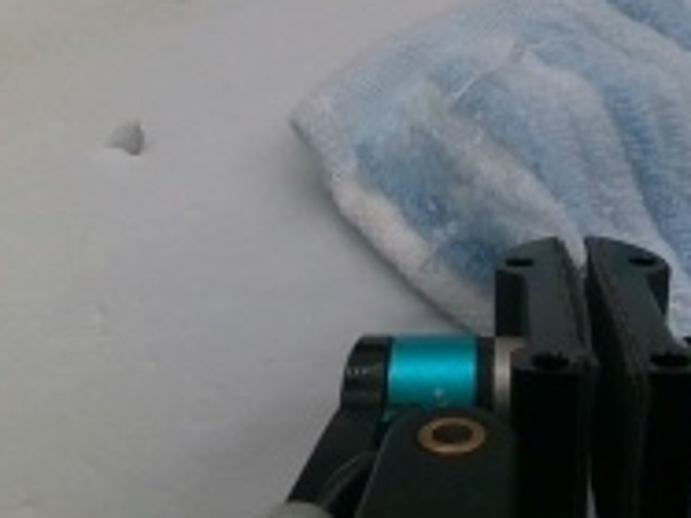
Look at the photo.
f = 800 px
1. Straight-line distance, the point at 600,442 to the point at 227,135?
A) 15 cm B) 8 cm
B
2. Give me the range from the camera to the point at 153,160.
A) 13 cm B) 7 cm
A
3. Estimate the distance that separates the point at 153,160 and the point at 596,442.
A) 39 cm B) 18 cm C) 84 cm D) 8 cm
D
4. Estimate the real-world distance between the point at 16,253 and the point at 260,260.
A) 4 cm B) 17 cm C) 8 cm
A
5. Is the point at 596,442 or the point at 227,135 the nearer one?
A) the point at 596,442 B) the point at 227,135
A
6. From the camera, how far is the point at 16,253?
A) 20 cm B) 13 cm
B
7. How far away from the viewer does the point at 134,135 sit?
A) 25 cm B) 14 cm C) 46 cm D) 7 cm
B
8. camera to the point at 260,260 distance pls
A) 26 cm B) 12 cm
B
